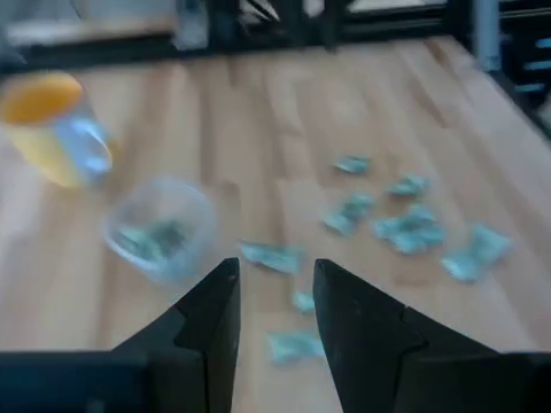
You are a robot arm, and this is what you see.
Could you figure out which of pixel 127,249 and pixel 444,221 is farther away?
My answer is pixel 444,221.
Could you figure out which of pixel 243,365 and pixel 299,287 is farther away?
My answer is pixel 299,287.
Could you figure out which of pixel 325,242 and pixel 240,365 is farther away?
My answer is pixel 325,242.
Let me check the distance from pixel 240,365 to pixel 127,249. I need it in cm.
About 13.1 cm.
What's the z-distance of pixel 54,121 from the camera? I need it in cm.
Pixel 54,121 sits about 32.5 cm away.
